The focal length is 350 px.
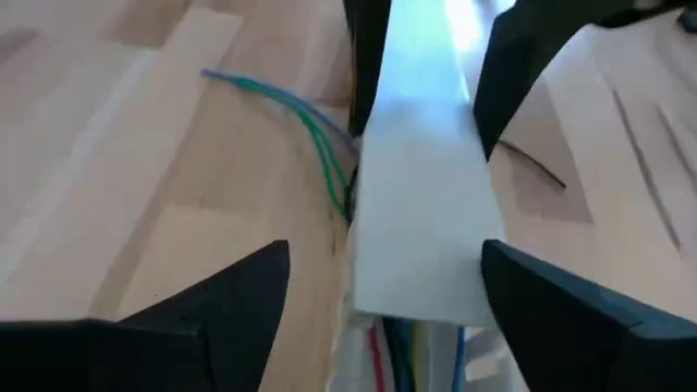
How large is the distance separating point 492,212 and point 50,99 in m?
0.21

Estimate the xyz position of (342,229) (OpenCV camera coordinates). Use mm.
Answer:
(-4, 13, 157)

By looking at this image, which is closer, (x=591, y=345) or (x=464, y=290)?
(x=591, y=345)

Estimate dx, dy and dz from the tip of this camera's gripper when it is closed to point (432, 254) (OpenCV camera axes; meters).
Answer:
(0.015, -0.002, 0.000)

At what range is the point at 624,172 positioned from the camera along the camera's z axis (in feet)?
0.64

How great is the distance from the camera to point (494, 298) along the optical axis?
9.8 cm

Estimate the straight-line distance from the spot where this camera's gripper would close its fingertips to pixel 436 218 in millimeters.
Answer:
24

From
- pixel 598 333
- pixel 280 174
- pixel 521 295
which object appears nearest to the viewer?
pixel 598 333

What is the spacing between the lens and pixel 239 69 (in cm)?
19.6

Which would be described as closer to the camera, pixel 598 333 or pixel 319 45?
pixel 598 333

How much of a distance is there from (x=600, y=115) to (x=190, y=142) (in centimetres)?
23.7

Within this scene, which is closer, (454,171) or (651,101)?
(454,171)

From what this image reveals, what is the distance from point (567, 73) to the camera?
23.4cm

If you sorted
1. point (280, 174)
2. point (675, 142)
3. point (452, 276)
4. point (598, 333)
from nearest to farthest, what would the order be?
point (598, 333), point (452, 276), point (280, 174), point (675, 142)

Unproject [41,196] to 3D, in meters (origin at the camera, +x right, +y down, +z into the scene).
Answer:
(-0.129, -0.001, 0.146)

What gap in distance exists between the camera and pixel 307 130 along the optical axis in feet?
0.59

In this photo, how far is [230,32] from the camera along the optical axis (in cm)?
21.0

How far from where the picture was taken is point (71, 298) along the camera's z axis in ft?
0.42

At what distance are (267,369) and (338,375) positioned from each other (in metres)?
0.03

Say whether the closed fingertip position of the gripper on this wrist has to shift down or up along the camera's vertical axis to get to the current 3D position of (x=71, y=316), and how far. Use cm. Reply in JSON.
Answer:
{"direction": "down", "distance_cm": 2.3}

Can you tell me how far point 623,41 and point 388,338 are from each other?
291 millimetres

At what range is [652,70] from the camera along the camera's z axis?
0.25 metres

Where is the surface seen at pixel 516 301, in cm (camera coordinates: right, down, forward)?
(4.1, 2.5, 8.7)

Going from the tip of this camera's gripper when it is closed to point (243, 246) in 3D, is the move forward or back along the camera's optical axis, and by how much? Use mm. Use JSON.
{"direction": "forward", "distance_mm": 38}

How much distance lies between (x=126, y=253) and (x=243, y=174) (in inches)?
2.23

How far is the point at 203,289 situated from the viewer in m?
0.07

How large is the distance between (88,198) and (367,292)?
0.13m
